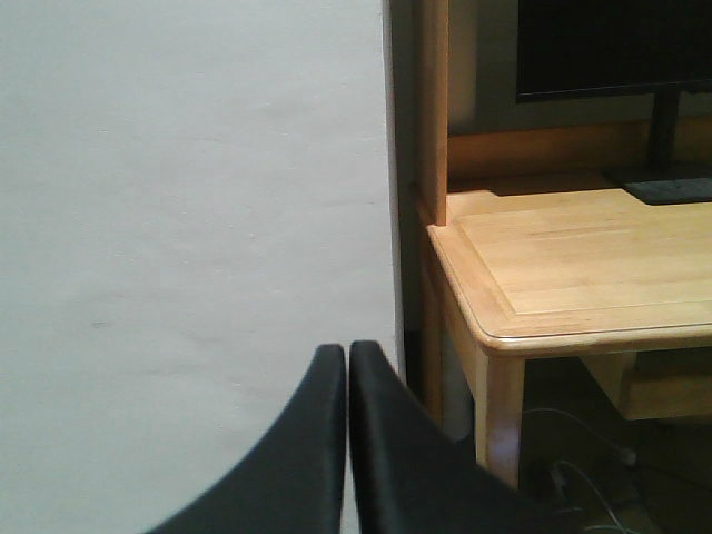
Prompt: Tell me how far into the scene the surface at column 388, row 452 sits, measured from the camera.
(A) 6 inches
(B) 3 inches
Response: (B)

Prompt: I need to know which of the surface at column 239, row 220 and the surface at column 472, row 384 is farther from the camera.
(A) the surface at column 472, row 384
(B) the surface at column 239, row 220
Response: (B)

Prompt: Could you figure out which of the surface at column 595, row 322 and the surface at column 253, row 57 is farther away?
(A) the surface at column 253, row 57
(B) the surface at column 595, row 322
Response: (A)

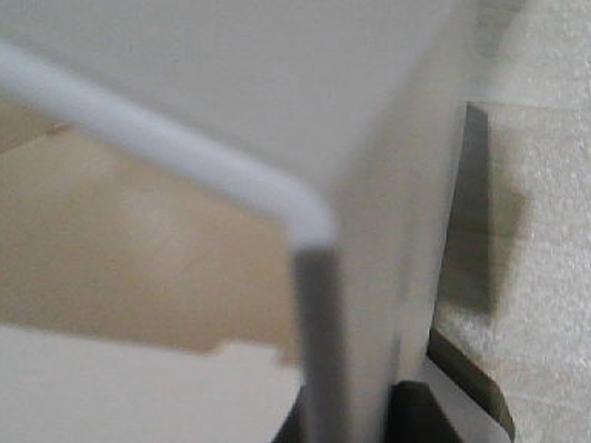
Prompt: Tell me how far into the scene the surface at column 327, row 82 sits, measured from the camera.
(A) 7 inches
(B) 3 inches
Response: (B)

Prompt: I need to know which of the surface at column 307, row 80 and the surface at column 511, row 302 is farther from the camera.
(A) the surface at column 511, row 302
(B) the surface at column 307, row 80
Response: (A)

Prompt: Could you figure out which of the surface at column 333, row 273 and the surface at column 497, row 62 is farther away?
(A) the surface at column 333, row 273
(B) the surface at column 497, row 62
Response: (B)

